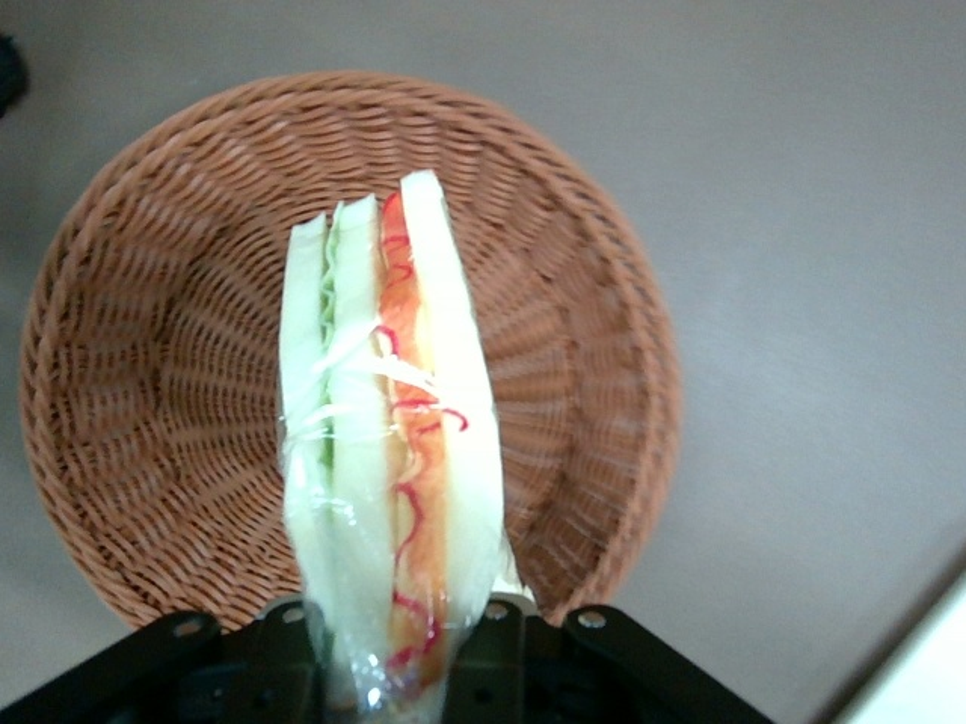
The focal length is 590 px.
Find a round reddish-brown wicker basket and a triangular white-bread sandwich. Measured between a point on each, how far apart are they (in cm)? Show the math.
Round reddish-brown wicker basket: at (153, 328), depth: about 29.0 cm
Triangular white-bread sandwich: at (390, 448), depth: about 13.3 cm
Difference across the image: about 15.0 cm
Depth difference = 29.0 - 13.3 = 15.7 cm
Straight-line distance = sqrt(difference across the image^2 + depth difference^2) = sqrt(15.0^2 + 15.7^2) = 21.7 cm
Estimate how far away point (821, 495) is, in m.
0.331
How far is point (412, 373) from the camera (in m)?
0.144
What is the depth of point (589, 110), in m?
0.296
